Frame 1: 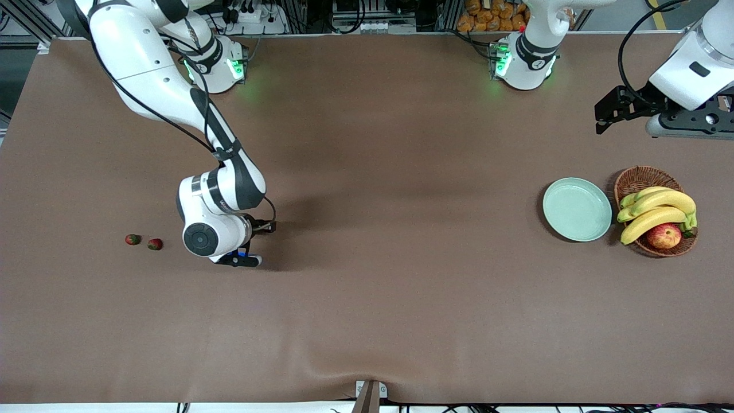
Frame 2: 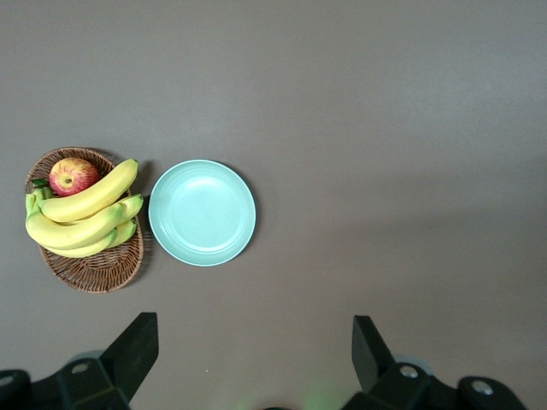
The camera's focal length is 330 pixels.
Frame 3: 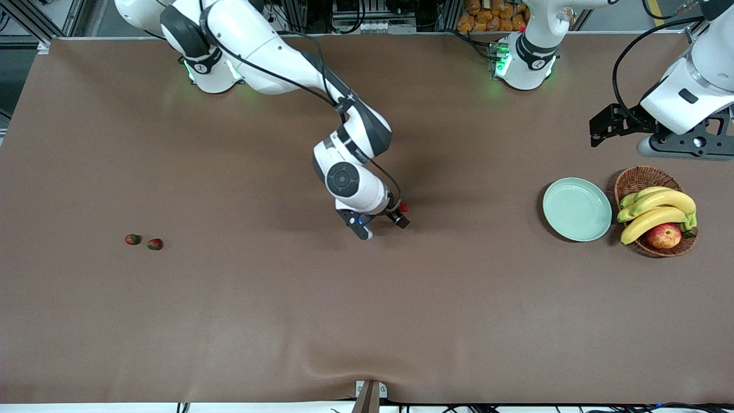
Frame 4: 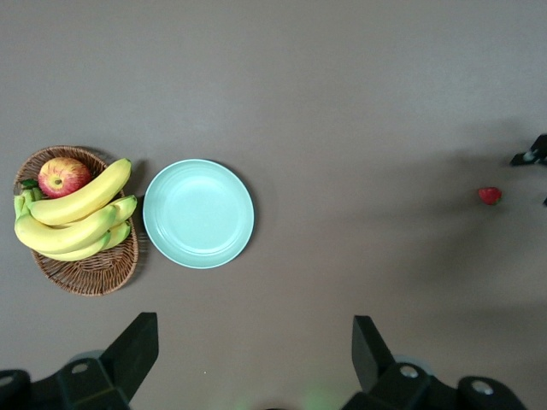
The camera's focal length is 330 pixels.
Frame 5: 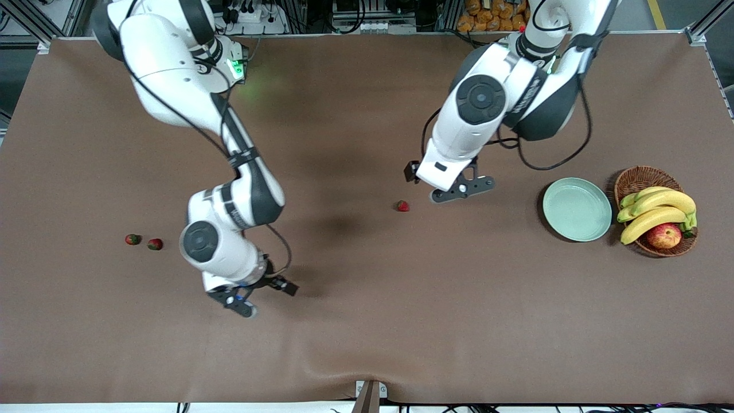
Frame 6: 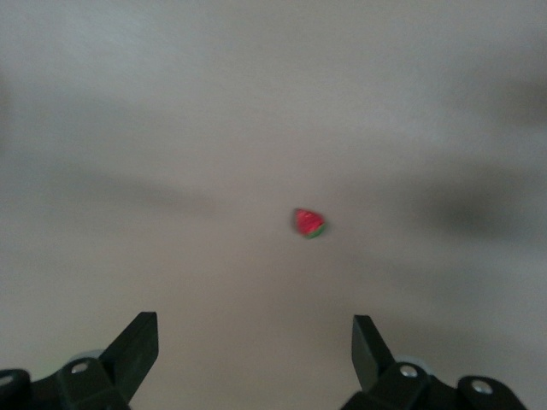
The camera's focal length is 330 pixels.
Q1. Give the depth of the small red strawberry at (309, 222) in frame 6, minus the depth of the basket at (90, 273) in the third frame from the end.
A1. -22.6 centimeters

